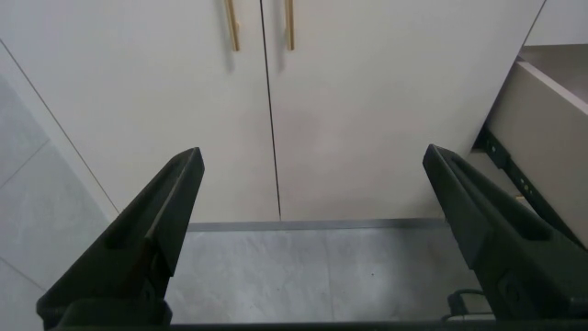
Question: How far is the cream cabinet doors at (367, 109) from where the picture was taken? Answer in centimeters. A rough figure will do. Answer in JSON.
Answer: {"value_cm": 54}

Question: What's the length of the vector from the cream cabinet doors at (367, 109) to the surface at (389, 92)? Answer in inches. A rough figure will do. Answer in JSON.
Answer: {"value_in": 2}

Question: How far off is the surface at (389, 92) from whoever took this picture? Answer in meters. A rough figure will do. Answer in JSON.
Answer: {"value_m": 0.52}

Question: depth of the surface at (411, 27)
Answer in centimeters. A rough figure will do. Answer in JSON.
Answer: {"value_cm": 44}

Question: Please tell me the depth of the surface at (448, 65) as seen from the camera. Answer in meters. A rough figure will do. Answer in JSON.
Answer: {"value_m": 0.48}

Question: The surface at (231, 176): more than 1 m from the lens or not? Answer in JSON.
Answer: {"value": false}

